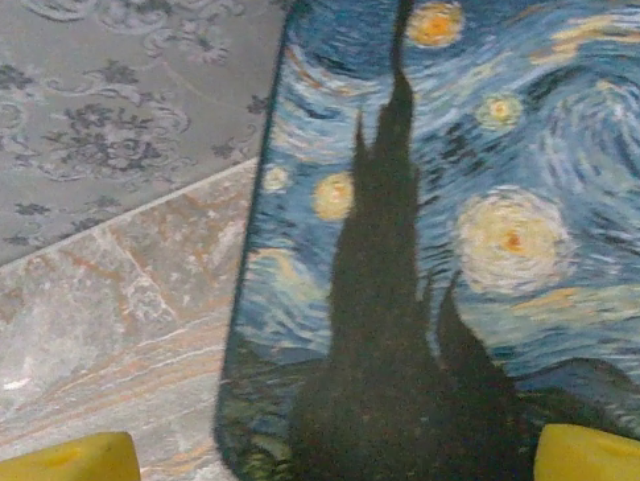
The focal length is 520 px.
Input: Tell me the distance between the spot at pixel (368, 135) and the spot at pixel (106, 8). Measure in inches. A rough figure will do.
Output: 3
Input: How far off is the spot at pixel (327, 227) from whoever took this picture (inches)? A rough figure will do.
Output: 5
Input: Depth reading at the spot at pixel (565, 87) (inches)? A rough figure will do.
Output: 4
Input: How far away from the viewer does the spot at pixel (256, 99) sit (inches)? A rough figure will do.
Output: 8
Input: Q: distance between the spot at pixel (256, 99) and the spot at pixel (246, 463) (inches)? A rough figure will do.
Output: 5
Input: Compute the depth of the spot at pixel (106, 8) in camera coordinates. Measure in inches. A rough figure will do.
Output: 6
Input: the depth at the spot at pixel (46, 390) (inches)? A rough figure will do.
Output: 9
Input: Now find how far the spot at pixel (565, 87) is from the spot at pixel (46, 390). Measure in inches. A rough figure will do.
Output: 9
